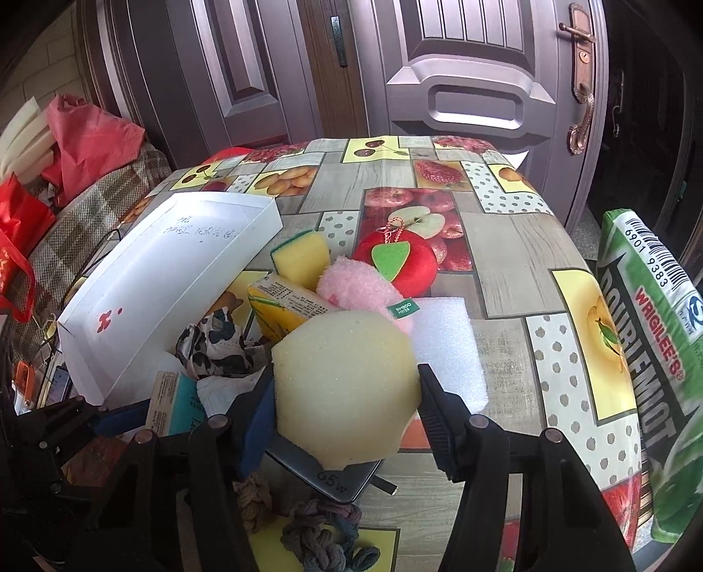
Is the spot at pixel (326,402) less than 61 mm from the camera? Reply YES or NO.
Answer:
NO
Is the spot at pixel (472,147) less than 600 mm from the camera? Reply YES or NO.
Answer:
YES
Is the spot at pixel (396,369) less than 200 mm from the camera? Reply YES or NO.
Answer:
YES
